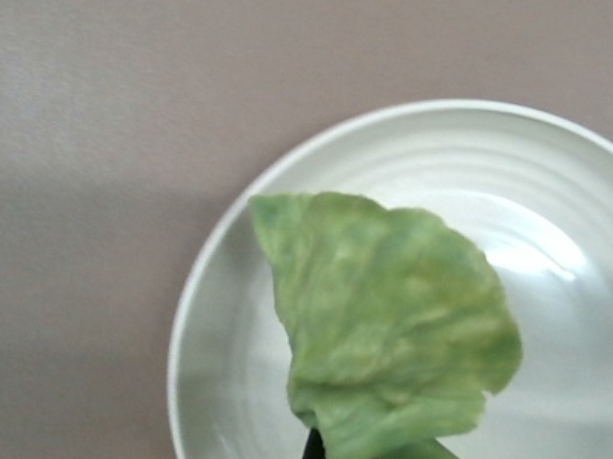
Figure out the depth difference between the spot at pixel (260, 442) and the closer spot at pixel (446, 367)
I need it in centimetres.

8.2

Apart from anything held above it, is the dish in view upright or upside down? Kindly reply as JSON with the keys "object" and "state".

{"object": "dish", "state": "upright"}

distance camera the spot at pixel (194, 352)
I need it in centimetres.

20.6

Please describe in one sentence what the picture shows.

The picture shows a green, lettuce-like leaf above a round, pale plate that rests on a plain greyish-brown surface.

In this image, which is closer: the spot at pixel (526, 424) or the leaf at (384, 324)?

leaf at (384, 324)

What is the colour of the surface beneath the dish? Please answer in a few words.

Greyish brown

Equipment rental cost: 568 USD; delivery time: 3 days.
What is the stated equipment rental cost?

The stated equipment rental cost is 568 USD.

